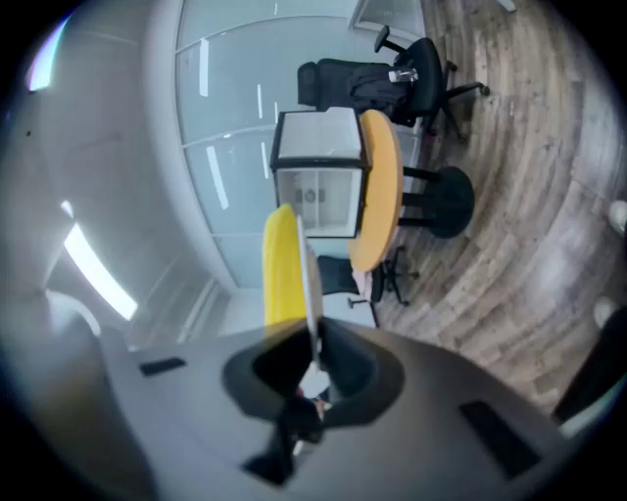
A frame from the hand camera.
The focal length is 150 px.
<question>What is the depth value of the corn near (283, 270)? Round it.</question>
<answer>Roughly 12 cm.</answer>
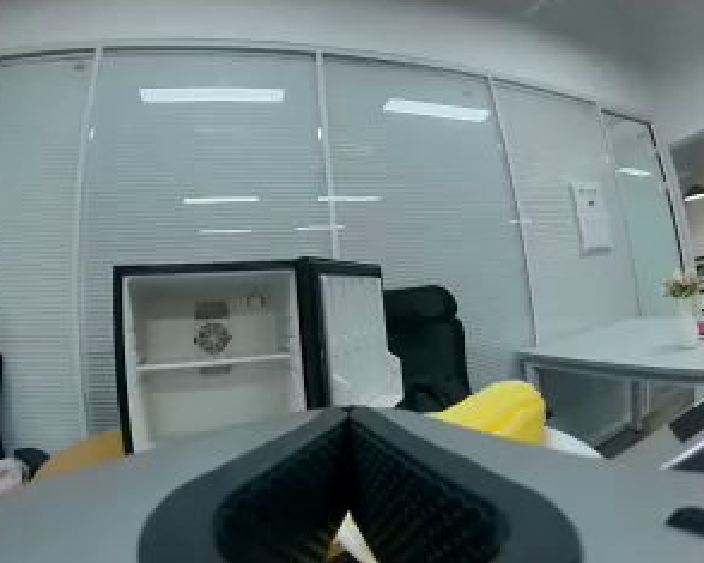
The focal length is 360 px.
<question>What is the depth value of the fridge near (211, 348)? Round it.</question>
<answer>Roughly 89 cm.</answer>
